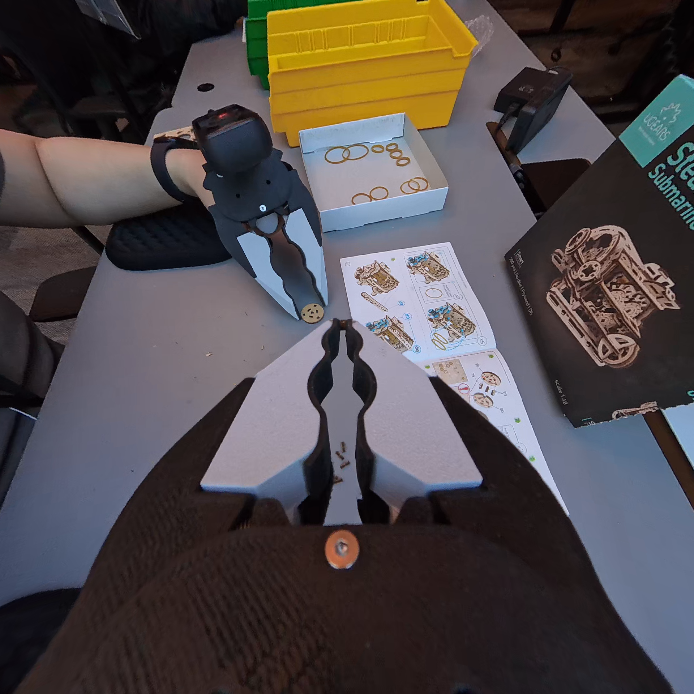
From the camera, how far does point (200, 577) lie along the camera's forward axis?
47 mm

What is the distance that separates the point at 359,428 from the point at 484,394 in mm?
237

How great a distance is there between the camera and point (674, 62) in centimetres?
132.8

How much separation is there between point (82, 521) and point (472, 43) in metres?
0.70

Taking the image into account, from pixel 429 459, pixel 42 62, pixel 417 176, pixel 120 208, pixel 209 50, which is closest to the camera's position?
pixel 429 459

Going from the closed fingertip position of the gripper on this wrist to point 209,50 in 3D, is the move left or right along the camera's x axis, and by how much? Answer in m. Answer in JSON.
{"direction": "left", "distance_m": 0.321}

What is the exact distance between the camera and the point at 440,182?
1.273 feet

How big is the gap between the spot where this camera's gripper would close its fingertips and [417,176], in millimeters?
381

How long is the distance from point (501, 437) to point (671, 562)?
0.28 meters

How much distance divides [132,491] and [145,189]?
32.5 centimetres

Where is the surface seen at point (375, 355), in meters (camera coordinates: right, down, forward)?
(0.010, 0.003, 0.106)

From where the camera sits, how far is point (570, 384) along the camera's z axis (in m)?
0.25

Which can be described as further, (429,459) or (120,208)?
(120,208)

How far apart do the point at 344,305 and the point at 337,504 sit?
0.663ft

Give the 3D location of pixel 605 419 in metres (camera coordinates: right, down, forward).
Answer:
(0.203, 0.057, 0.228)

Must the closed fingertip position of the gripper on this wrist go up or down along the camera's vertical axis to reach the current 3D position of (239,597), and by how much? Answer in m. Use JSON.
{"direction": "down", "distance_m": 0.052}

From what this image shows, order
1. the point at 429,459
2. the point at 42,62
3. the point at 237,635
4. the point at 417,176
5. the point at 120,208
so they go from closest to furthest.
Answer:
the point at 237,635, the point at 429,459, the point at 120,208, the point at 417,176, the point at 42,62

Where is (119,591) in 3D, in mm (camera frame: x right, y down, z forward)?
(-38, 41, 49)

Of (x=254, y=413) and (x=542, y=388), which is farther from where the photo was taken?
(x=542, y=388)

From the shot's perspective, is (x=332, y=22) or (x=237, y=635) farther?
(x=332, y=22)

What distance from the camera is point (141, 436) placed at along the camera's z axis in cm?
28.1

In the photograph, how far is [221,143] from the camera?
0.18m

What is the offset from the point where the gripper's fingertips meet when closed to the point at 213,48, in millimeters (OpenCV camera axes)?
(-314, -694, 536)

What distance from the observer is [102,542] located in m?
0.24

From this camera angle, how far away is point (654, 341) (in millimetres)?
198

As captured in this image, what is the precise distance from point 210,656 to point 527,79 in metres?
0.73

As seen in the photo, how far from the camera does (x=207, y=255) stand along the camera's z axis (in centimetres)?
36.4
